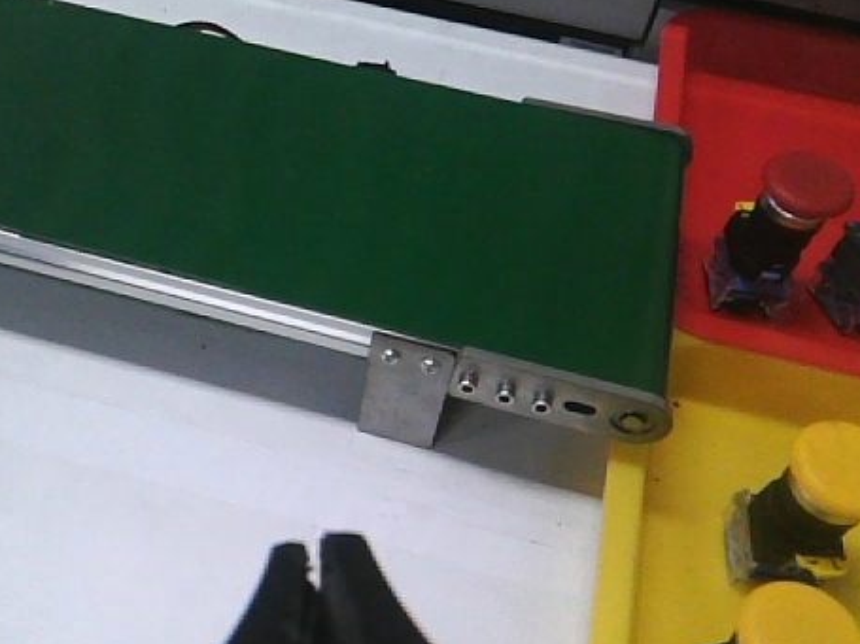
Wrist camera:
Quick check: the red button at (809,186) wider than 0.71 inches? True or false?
True
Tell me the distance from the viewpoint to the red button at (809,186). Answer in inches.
15.5 inches
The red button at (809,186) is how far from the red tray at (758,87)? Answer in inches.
7.5 inches
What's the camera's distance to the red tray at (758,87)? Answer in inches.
21.8 inches
